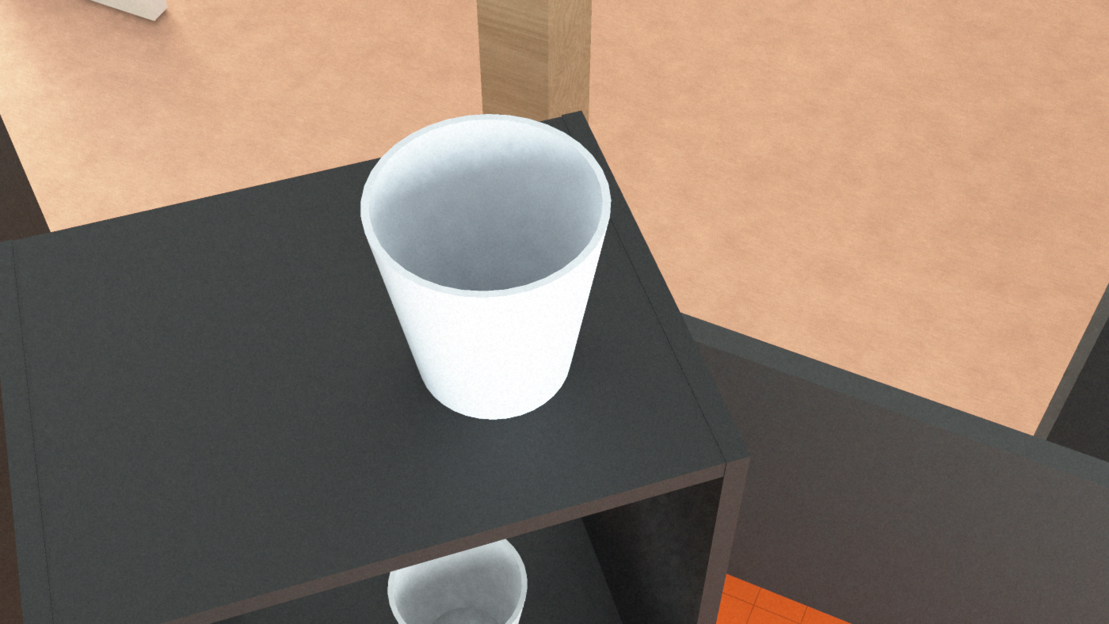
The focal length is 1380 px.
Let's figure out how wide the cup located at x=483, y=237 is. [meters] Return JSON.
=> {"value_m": 0.085}
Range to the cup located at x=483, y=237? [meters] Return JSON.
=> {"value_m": 0.568}
